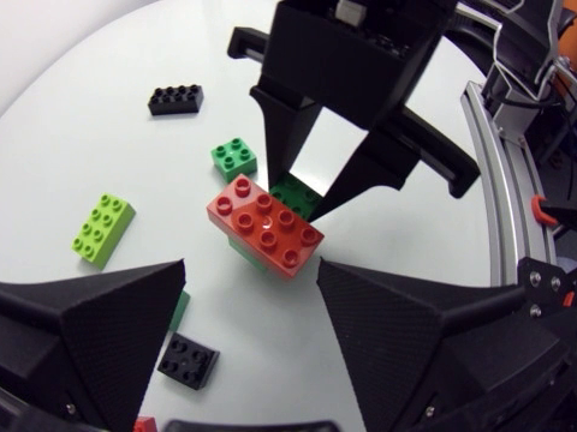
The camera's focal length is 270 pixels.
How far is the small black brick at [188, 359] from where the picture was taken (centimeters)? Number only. 15.2
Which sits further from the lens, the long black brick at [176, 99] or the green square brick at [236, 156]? long black brick
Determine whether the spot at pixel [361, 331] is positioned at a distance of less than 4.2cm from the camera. no
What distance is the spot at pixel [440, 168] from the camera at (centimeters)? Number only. 12.9
